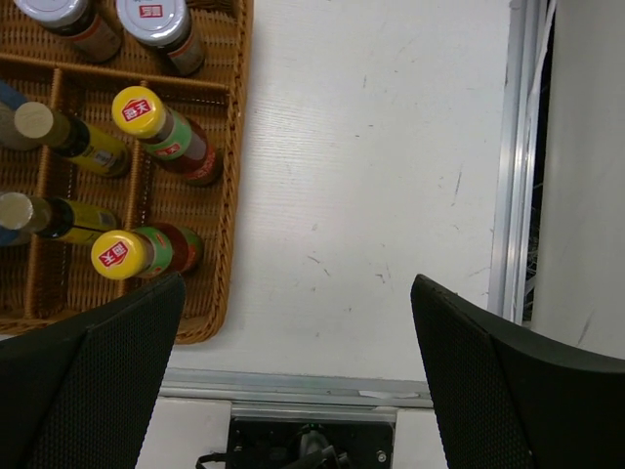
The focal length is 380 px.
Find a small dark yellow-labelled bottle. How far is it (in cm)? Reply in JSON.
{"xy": [74, 141], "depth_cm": 31.9}
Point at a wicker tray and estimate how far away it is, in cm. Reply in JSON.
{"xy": [51, 282], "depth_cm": 40.0}
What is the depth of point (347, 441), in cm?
46.4
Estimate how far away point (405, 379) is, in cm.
47.8
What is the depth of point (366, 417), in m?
0.472
